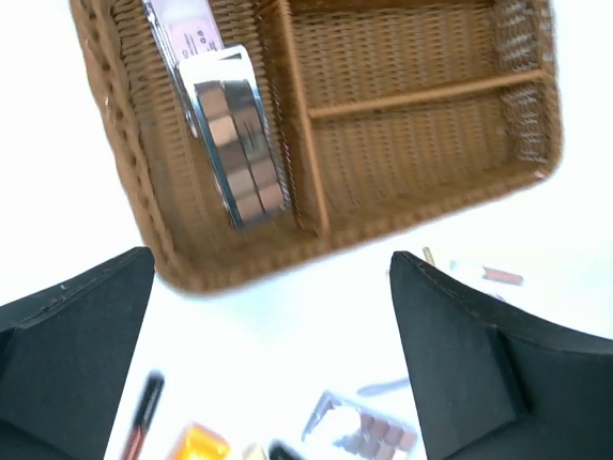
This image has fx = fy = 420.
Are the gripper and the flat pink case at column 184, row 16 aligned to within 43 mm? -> No.
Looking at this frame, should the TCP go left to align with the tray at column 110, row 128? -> Yes.
